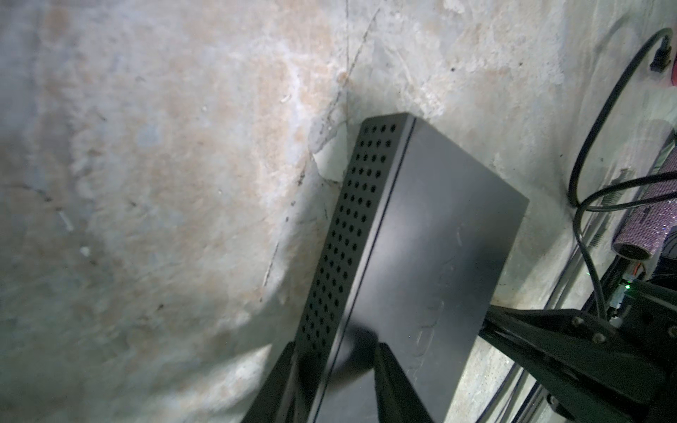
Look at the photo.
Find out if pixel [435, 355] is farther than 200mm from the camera no
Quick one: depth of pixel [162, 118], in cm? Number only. 6.6
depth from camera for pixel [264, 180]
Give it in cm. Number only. 8.3
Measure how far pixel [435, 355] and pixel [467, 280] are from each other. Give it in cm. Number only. 3.7
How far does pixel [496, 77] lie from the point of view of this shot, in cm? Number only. 13.1
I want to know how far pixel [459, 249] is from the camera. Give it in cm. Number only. 10.4
